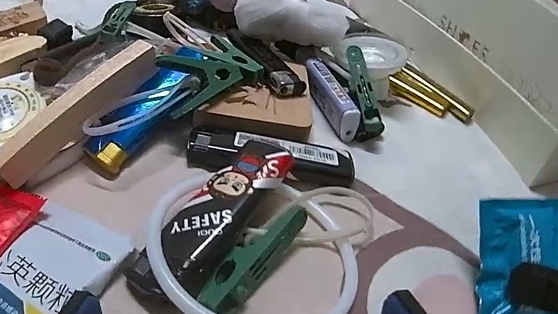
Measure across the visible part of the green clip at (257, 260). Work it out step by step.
Real size ≈ 1.6 cm
Edge pixels: (240, 245), (271, 273)
Apparent size = √((271 - 240)² + (273 - 245)²) = 42 px
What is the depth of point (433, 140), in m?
0.213
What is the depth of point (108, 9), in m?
0.267
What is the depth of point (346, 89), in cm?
21.1
